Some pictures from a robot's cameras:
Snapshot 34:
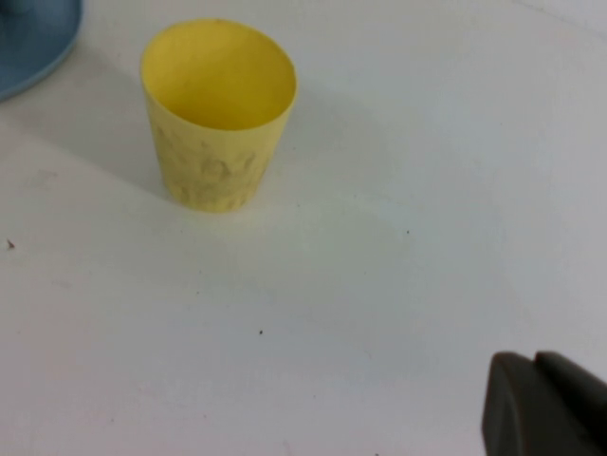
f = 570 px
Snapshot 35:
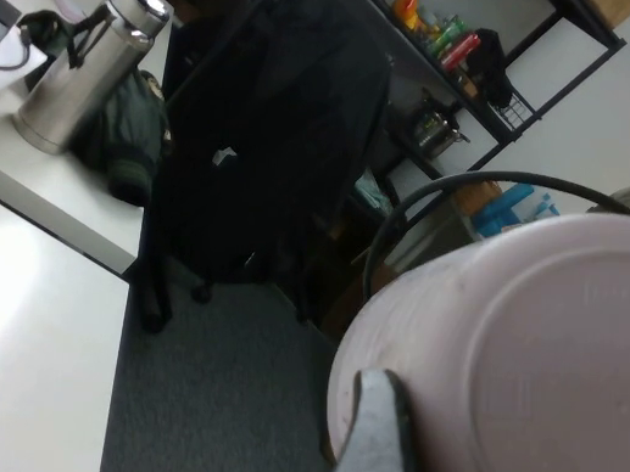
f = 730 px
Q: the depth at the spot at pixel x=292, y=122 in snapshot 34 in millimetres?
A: 394 millimetres
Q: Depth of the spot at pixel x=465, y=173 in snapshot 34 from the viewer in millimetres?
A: 400 millimetres
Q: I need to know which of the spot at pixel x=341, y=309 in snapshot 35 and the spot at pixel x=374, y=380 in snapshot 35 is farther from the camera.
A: The spot at pixel x=341, y=309 in snapshot 35
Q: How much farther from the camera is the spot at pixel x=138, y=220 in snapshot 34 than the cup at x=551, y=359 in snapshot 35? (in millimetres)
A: 224 millimetres
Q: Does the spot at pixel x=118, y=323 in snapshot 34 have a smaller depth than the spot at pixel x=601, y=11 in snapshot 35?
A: Yes
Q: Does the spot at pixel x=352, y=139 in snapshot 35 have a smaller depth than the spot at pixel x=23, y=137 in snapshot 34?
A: No
